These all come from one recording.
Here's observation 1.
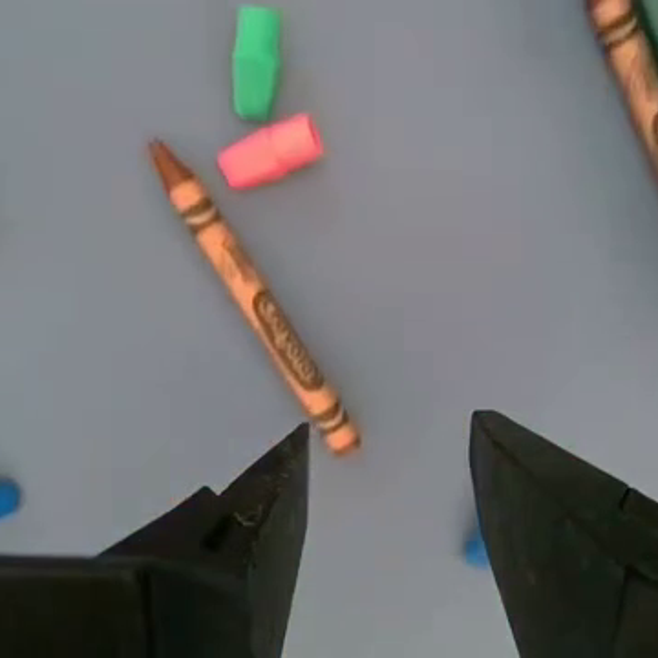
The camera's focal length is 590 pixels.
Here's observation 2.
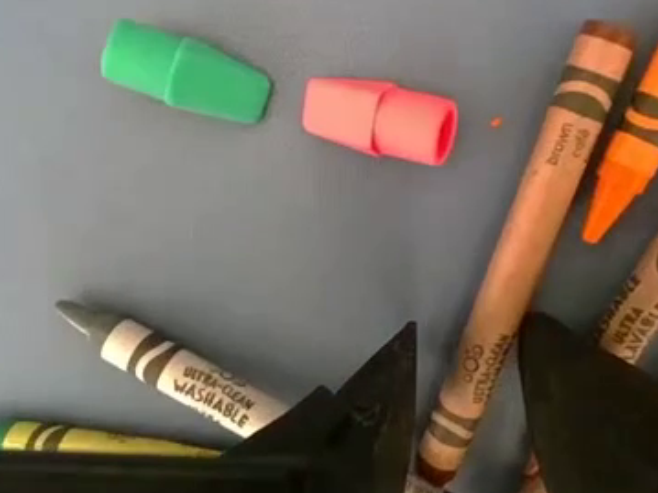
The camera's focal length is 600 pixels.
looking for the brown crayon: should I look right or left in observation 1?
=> left
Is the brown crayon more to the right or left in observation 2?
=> right
